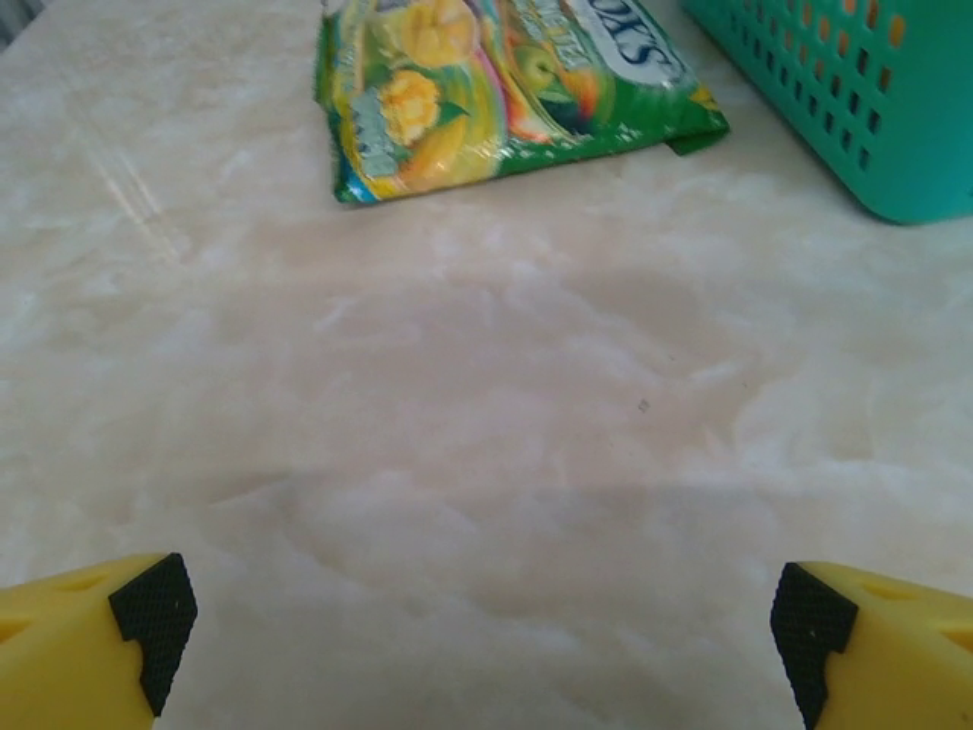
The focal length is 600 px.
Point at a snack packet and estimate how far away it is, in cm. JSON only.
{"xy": [502, 93], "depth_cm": 22.0}
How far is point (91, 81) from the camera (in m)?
0.313
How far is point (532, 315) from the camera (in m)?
0.188
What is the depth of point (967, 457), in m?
0.147
